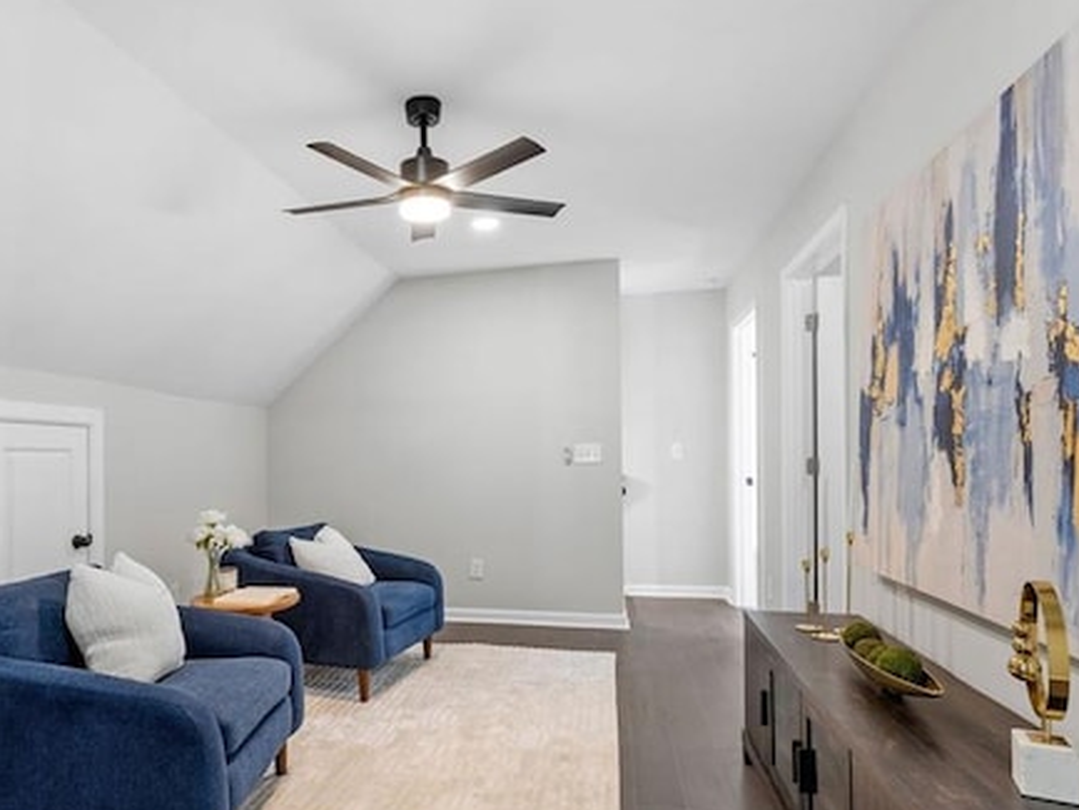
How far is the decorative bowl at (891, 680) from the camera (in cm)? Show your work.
Edge pixels: (847, 658), (944, 689)
Physical size ≈ 24.7 cm
Apparent size = sqrt((944 - 847)^2 + (689 - 658)^2) = 102 px
Focal length ≈ 730 px
Distance from the camera = focal length * physical size / apparent size = 730 * 24.7 / 102 = 176.8 cm
